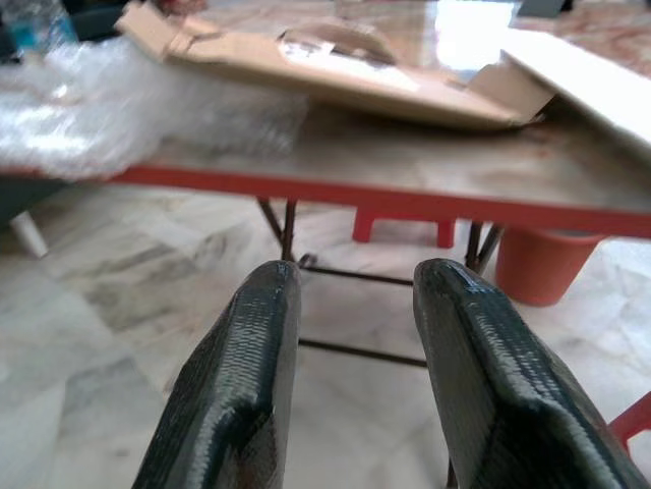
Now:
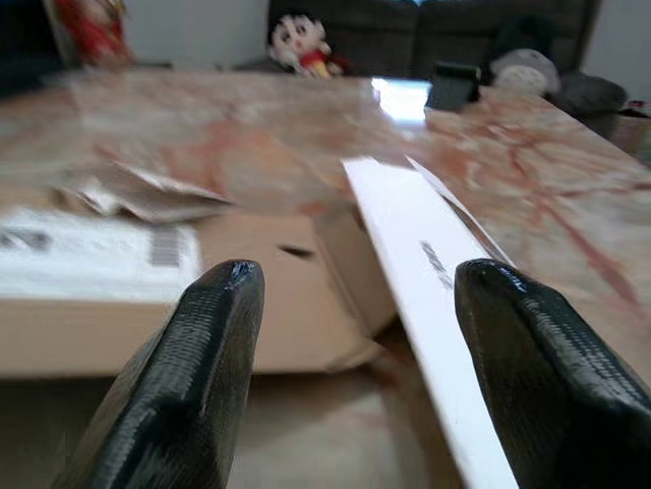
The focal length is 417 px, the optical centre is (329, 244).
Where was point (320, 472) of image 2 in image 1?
[512, 169]
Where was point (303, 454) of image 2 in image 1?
[498, 163]
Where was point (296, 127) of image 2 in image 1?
[405, 30]
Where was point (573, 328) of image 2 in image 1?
on the gripper
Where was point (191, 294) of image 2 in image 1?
on the gripper
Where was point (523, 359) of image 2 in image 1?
on the gripper
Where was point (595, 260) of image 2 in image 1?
out of view
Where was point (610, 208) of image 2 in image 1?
out of view
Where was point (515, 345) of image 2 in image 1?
on the gripper
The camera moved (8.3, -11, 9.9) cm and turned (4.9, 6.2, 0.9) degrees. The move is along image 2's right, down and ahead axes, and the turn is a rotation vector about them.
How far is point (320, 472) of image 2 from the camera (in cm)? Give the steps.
In image 1: (512, 169)
Lens distortion: small
With the camera's turn undone = (512, 169) rotated by (-4.9, -6.2, -0.9) degrees = (458, 205)
Shift in y = 205 - 472 = -267 px
Pixels from centre = 205 - 244 = -39 px
Depth = (focal length * move down - pixels from centre * move ahead) / shift = (417 * (-11) - (-39) * 9.9) / (-267) = (-4587 - (-386.1)) / (-267) = -4200.9 / (-267) = 15.7 cm
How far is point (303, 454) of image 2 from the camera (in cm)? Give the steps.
In image 1: (498, 163)
Lens distortion: small
With the camera's turn undone = (498, 163) rotated by (-4.9, -6.2, -0.9) degrees = (445, 200)
Shift in y = 200 - 454 = -254 px
Pixels from centre = 200 - 244 = -44 px
Depth = (focal length * move down - pixels from centre * move ahead) / shift = (417 * (-11) - (-44) * 9.9) / (-254) = (-4587 - (-435.6)) / (-254) = -4151.4 / (-254) = 16.3 cm
